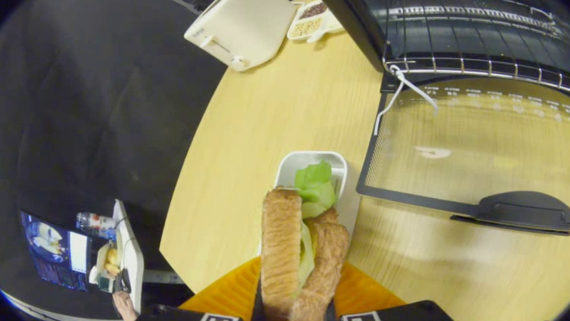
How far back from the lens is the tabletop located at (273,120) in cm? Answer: It's roughly 32.0 centimeters from the lens.
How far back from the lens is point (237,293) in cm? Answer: The camera is 8.5 centimeters from point (237,293).
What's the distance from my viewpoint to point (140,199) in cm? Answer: 82.8 centimeters, roughly.
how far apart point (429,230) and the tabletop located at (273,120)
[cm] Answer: About 25.0 centimeters, straight-line.
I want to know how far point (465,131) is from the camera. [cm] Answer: I'd say 16.5 centimeters.
